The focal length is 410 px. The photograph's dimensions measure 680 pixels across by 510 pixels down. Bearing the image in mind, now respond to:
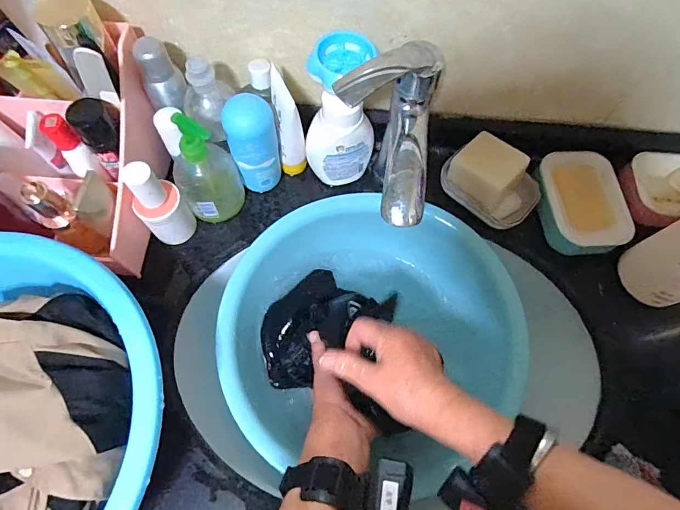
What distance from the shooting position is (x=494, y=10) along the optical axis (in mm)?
392

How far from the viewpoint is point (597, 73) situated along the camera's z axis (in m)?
0.450

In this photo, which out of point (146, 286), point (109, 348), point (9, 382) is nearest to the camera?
point (9, 382)

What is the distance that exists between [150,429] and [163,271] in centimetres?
20.8

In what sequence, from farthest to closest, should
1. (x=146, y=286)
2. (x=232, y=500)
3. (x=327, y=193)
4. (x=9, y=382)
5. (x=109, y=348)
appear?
(x=327, y=193) > (x=146, y=286) > (x=232, y=500) > (x=109, y=348) > (x=9, y=382)

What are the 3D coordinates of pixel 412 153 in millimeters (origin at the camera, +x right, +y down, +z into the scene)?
(75, -105, 423)

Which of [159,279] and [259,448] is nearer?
[259,448]

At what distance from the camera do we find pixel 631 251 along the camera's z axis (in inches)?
18.55

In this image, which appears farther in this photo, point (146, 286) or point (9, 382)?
point (146, 286)

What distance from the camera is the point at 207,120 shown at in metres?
0.449

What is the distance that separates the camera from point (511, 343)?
0.480 m

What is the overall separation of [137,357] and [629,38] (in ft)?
1.829

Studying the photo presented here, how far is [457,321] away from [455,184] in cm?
18.0

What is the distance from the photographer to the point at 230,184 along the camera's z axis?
488mm

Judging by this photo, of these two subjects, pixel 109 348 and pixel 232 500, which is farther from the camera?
pixel 232 500

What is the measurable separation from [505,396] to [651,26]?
407mm

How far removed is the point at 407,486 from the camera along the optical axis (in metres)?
0.327

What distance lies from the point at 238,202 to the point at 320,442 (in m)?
0.291

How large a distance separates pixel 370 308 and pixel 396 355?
0.121 meters

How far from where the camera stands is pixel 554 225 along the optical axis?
19.64 inches

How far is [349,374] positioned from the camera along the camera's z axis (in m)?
0.371

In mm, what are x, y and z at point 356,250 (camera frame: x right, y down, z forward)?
(23, -6, 593)

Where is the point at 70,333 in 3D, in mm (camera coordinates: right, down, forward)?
(-231, 67, 351)
